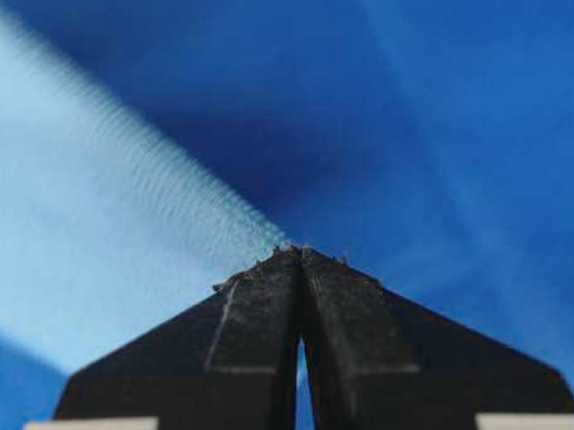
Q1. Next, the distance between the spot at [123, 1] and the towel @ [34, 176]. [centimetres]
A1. approx. 8 centimetres

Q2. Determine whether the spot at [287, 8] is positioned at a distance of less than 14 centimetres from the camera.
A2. no

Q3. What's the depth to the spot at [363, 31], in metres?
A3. approx. 0.31 metres

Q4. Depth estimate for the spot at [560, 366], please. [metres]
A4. approx. 0.29 metres

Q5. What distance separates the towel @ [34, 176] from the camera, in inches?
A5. approx. 11 inches

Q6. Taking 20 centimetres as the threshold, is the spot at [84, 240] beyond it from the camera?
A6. yes

